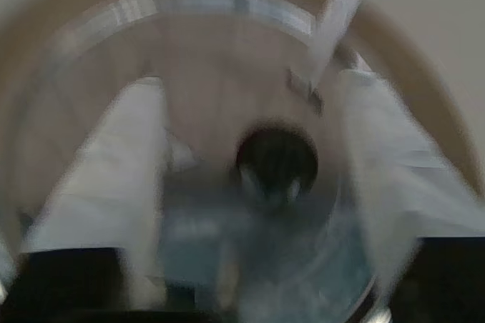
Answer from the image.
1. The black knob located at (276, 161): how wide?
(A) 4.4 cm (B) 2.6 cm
A
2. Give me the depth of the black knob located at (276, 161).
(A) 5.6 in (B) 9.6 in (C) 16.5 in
B
